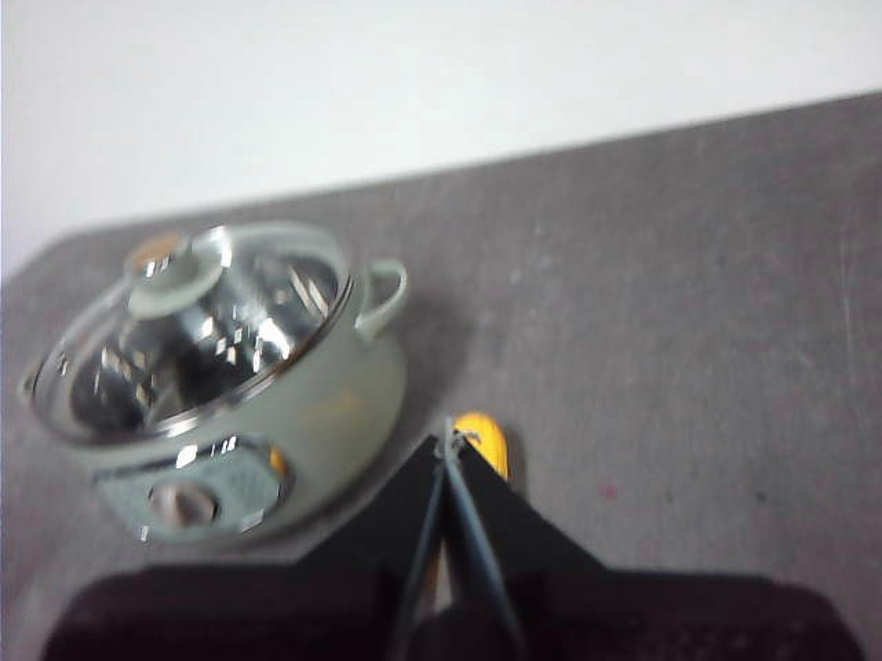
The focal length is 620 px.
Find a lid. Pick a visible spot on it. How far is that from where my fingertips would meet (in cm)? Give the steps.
Where the fingertips would meet: pixel (457, 477), depth ≈ 12.3 cm
Lid: pixel (188, 327), depth ≈ 53.1 cm
Ahead = object depth - fingertip depth = 53.1 - 12.3 = 40.8 cm
Right of the fingertips ≈ -22.6 cm
Down from the fingertips ≈ -3.1 cm
Distance = sqrt(ahead^2 + right^2 + down^2) = sqrt(40.8^2 + (-22.6)^2 + (-3.1)^2) = 46.7 cm
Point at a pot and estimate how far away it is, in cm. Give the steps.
Position in the image: (243, 444)
Edge pixels: (107, 501), (348, 260)
Span in the image = sqrt((348 - 107)^2 + (501 - 260)^2) = 341 px
Real span ≈ 22.0 cm
Depth = focal length * real span / span in the image = 620 * 22.0 / 341 = 40.0 cm
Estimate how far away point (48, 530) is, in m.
0.521
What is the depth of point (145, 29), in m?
0.790
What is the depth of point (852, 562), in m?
0.337
